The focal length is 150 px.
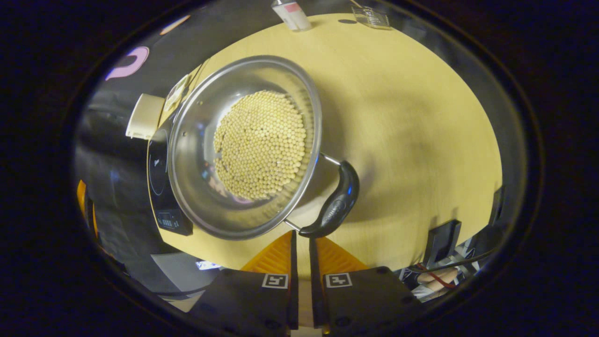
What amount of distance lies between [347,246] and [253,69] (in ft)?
1.082

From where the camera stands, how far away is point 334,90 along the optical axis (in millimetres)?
190

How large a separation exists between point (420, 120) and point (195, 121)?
37.9 centimetres

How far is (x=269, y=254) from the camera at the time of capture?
0.319ft

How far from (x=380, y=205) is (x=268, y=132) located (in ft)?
0.637

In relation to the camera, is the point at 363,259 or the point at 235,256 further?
the point at 235,256

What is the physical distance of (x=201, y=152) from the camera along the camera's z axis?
25.0cm

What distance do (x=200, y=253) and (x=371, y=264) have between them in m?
0.420

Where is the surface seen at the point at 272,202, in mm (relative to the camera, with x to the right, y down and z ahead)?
(-38, 48, 200)

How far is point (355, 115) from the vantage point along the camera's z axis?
181 millimetres

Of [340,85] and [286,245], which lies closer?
[286,245]

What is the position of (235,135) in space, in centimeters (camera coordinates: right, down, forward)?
(-11.2, -7.3, 23.6)

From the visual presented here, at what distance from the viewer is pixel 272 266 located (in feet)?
0.270

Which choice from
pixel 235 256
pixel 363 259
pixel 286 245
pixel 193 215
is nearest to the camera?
pixel 286 245

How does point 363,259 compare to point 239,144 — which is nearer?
point 363,259

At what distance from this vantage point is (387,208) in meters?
0.164

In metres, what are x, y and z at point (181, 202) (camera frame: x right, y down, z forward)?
(-0.206, 0.059, 0.197)

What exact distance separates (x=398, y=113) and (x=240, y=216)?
10.98 inches

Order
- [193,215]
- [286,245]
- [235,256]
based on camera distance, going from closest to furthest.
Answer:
[286,245], [193,215], [235,256]

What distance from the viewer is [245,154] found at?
0.740ft

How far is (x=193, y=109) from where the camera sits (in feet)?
0.670

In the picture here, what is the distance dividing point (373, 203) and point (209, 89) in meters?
0.334

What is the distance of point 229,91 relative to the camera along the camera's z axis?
0.719 ft
